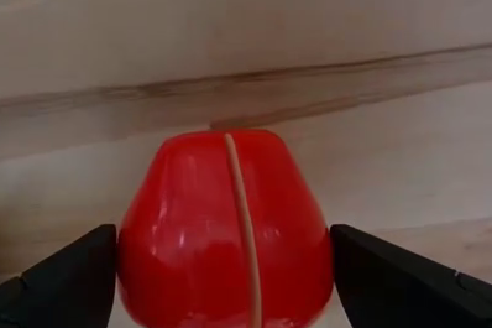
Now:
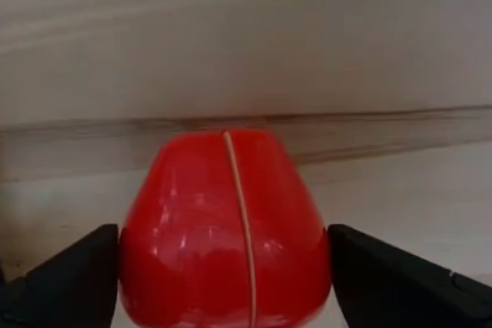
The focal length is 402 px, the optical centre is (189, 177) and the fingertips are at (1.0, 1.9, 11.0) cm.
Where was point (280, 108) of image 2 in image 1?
[255, 66]
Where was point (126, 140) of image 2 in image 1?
[92, 111]
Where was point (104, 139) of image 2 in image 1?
[68, 111]
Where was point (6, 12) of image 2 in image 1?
out of view
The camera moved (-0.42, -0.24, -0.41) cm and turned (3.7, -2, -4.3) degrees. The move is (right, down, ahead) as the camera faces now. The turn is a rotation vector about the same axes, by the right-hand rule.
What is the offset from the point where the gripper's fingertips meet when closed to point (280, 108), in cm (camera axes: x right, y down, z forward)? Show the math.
Same point in image 1: (255, 66)
Lens distortion: small
Corrected for the turn = (255, 66) rotated by (-3.7, 2, 4.3) degrees = (276, 99)
Shift in y = 99 - 108 = -9 px, too small to triangulate
Estimated depth ≈ 12.6 cm
Right of the camera = (x - centre x) · depth / focal length = (280 - 189) · 12.6 / 402 = 2.9 cm
Down from the camera = (y - centre y) · depth / focal length = (108 - 177) · 12.6 / 402 = -2.2 cm
Offset = (right, down, depth) - fingertips = (2.9, -2.2, 12.6) - (1.0, 1.9, 11.0) = (1.9, -4.1, 1.6) cm
Between the fingers? no
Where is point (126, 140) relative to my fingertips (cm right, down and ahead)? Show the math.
Same point in image 1: (92, 111)
Lens distortion: small, but the point shifts too little to triangulate reliably
Estimated depth ≈ 13.7 cm
Right of the camera = (x - centre x) · depth / focal length = (126 - 189) · 13.7 / 402 = -2.1 cm
Down from the camera = (y - centre y) · depth / focal length = (140 - 177) · 13.7 / 402 = -1.3 cm
Offset = (right, down, depth) - fingertips = (-2.1, -1.3, 13.7) - (1.0, 1.9, 11.0) = (-3.1, -3.2, 2.7) cm
Between the fingers? no
